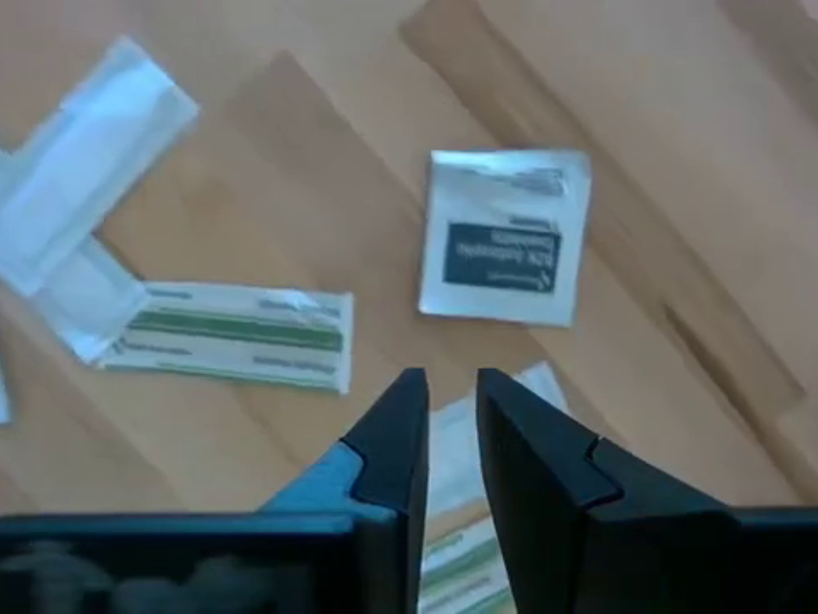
Would you say the white packet located at (506, 195) is wider than 31mm? -> Yes
Can you estimate how long the green-striped packet located at (268, 335) is in millimeters? A rough figure will do. -> 76mm
Exceeds 50mm in width: the green-striped packet located at (268, 335)? -> No
